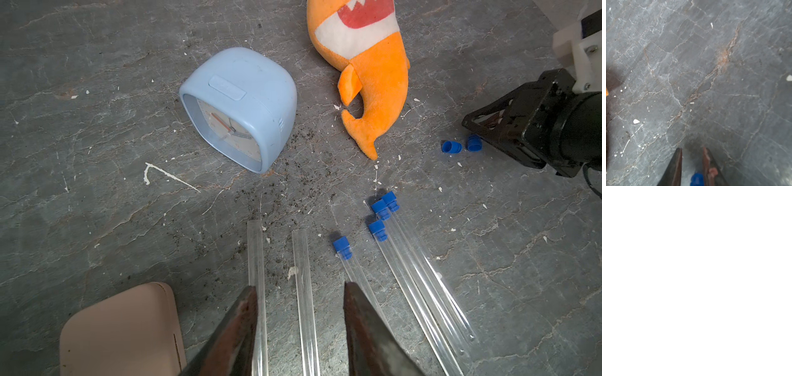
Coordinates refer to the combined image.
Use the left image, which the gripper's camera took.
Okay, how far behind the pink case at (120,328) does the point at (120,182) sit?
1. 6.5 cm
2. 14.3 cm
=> 1
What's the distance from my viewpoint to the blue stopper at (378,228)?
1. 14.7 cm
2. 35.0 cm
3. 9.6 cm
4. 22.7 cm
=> 4
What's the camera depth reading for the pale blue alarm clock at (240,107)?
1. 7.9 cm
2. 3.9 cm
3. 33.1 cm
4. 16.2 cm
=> 4
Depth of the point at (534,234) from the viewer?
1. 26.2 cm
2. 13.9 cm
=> 1
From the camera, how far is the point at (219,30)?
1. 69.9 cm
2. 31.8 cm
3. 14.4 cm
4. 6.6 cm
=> 2
